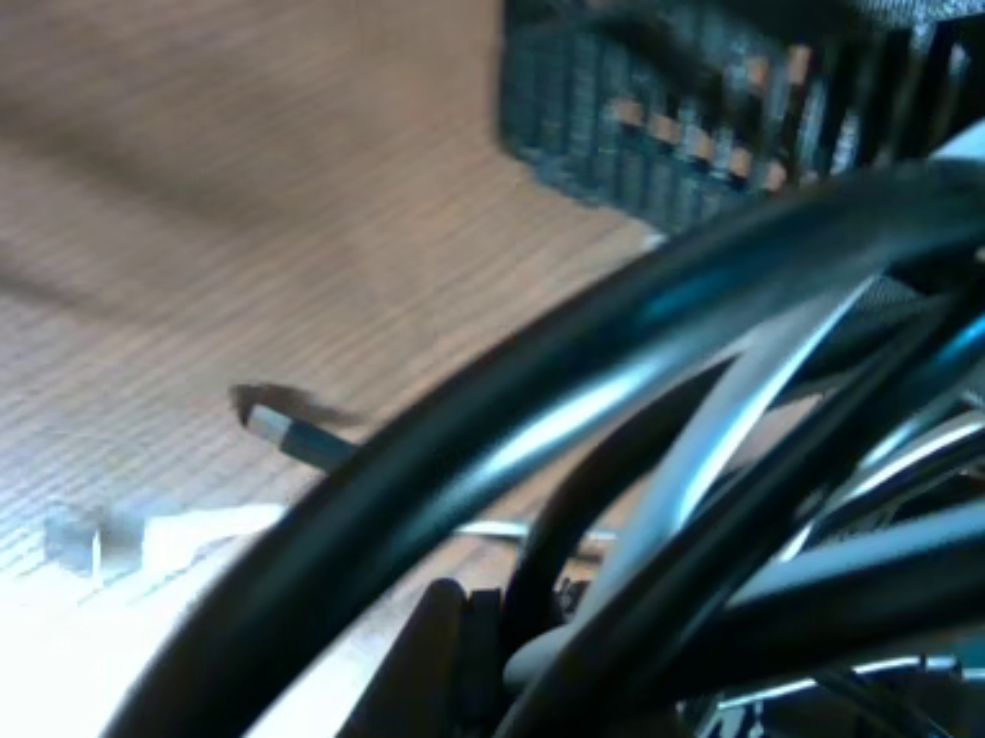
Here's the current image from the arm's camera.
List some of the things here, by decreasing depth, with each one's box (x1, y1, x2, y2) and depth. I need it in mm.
1. black cable connector: [232, 384, 356, 472], 279 mm
2. white cable: [142, 503, 619, 575], 254 mm
3. white cable: [505, 279, 872, 689], 73 mm

